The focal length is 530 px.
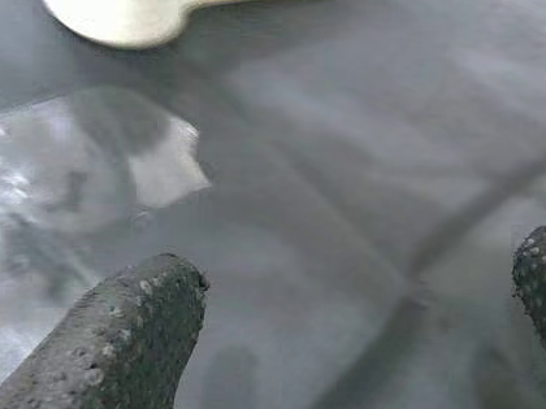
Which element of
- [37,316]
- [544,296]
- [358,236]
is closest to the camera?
[544,296]

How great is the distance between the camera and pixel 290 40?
272 millimetres

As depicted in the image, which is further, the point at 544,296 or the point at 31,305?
the point at 31,305

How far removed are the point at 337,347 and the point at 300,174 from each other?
2.98 inches

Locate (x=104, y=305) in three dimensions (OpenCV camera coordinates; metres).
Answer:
(-0.022, 0.014, 0.073)

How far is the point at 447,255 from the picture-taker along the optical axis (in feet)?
0.689

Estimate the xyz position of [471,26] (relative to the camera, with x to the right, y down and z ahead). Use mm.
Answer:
(127, -115, 333)

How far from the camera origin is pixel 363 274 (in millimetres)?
194

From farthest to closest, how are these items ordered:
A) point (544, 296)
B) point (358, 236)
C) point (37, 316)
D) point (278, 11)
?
point (278, 11)
point (358, 236)
point (37, 316)
point (544, 296)

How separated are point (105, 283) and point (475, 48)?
0.983 feet

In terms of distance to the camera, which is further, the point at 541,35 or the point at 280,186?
the point at 541,35

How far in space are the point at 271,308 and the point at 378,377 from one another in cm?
4.2

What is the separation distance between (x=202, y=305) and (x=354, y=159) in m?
0.147

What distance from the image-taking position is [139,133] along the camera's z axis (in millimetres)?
210

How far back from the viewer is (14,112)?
202 millimetres

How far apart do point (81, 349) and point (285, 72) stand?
0.209m

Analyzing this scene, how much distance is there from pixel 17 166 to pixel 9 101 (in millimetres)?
32

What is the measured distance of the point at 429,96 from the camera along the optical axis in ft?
0.905

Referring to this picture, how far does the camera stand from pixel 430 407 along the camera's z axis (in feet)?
0.544

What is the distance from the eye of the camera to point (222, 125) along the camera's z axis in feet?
0.737

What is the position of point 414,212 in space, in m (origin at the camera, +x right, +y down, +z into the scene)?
(0.060, 0.003, 0.221)

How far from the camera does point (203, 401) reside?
0.501 feet
